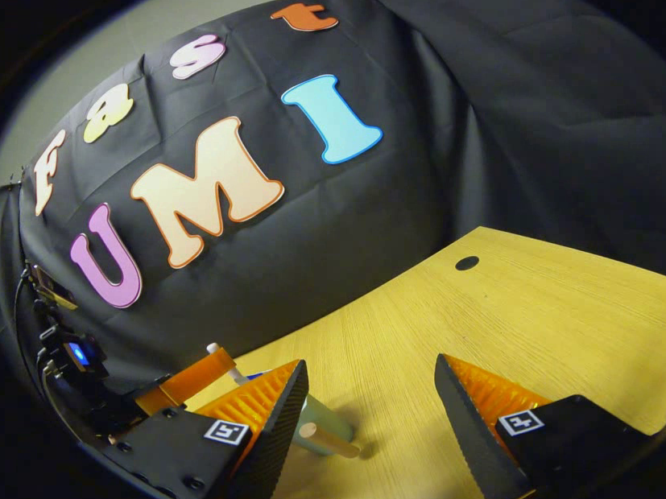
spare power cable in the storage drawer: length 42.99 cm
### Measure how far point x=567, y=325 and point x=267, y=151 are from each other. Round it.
Roughly 66 centimeters in a straight line.

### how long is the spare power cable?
The spare power cable is 42.99 cm long.

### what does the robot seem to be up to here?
A gripper with its jaws open is working over a table, near a pale green object, but the exact task isn't clear.

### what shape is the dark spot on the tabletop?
Round, like a disc

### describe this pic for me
A wide-angle view past two black and orange gripper fingers shows a yellow wood-grain table with a pale green object on it, and a black cloth backdrop with colourful letters reading "Fast UMI".

